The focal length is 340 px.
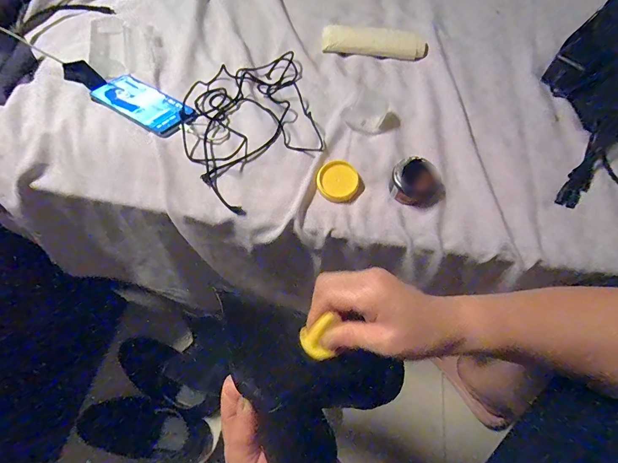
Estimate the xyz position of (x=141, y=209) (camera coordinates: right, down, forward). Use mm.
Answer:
(-233, -31, 468)

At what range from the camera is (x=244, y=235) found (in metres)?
0.47

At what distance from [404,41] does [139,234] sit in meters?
0.54

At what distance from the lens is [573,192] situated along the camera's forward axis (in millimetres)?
438

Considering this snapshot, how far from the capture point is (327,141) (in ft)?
1.57

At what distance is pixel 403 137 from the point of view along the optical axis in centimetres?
48.4

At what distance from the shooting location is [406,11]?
2.141ft

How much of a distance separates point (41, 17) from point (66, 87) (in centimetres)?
22.9

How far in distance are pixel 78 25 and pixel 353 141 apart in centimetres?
56.2

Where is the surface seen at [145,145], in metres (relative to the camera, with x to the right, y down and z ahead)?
(-0.228, -0.120, 0.468)

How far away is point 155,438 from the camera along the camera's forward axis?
2.328ft

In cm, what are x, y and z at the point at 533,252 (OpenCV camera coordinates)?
(27.8, 2.6, 41.5)

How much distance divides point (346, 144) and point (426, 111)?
136mm

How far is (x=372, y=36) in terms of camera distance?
582 mm

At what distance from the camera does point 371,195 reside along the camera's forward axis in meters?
0.45

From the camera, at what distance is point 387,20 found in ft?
2.11

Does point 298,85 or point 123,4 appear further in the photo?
point 123,4

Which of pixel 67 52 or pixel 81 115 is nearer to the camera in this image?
pixel 81 115

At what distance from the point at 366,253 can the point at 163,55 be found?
1.571ft

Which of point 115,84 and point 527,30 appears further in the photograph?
point 527,30

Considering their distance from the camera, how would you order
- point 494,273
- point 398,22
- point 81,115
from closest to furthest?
point 494,273 → point 81,115 → point 398,22

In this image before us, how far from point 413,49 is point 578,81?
0.25m

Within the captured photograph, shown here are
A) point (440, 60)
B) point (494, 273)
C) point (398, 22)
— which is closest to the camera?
point (494, 273)
